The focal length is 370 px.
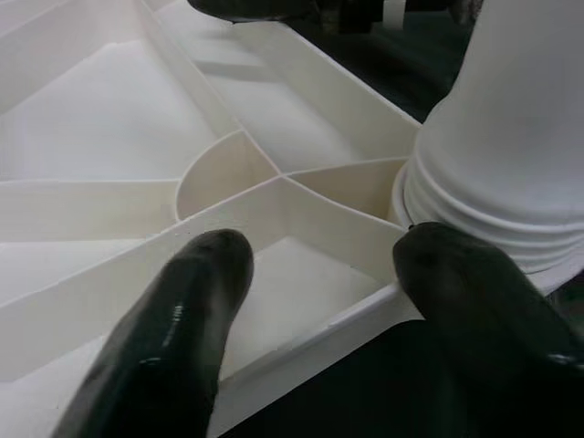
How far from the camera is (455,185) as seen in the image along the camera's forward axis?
80 millimetres

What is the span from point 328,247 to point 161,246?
0.054 meters

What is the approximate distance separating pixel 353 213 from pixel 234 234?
39 millimetres

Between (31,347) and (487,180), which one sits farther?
(31,347)

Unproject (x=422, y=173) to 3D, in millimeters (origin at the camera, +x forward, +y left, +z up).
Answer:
(87, -30, 10)

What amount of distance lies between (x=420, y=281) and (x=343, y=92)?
0.343ft

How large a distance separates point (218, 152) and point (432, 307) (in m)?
0.090

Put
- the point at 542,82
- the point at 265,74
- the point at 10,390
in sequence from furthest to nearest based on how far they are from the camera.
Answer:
the point at 265,74 > the point at 10,390 > the point at 542,82

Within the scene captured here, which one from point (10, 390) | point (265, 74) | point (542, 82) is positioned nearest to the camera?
point (542, 82)

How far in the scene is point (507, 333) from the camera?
2.38 inches

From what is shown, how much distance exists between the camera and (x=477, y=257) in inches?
3.01

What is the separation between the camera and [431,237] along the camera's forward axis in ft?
0.286

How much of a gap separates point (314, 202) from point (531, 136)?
61 millimetres

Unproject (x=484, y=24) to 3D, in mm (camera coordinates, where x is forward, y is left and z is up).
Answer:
(71, -36, 37)

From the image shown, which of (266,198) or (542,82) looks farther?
(266,198)

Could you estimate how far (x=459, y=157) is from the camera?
0.080 metres

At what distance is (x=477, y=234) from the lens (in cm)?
8.4

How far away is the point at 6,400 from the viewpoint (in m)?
0.107

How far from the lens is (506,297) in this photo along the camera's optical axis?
6.6 centimetres

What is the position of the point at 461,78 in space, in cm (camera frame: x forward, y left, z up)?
(7.9, -3.5, 3.0)

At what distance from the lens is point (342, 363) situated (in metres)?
0.122

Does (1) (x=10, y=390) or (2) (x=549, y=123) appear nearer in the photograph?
(2) (x=549, y=123)

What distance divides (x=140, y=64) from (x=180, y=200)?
152 millimetres
